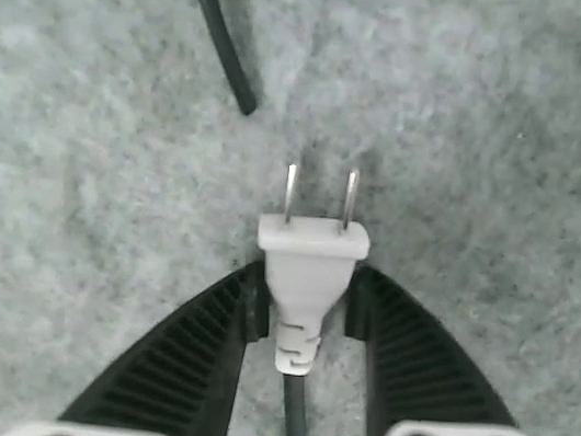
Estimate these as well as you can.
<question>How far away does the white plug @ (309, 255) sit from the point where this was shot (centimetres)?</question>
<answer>11.8</answer>
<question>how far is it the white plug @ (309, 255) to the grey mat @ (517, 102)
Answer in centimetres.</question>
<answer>6.8</answer>
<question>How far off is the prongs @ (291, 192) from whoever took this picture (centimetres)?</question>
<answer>12.9</answer>
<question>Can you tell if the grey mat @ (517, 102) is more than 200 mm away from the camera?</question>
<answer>No.</answer>
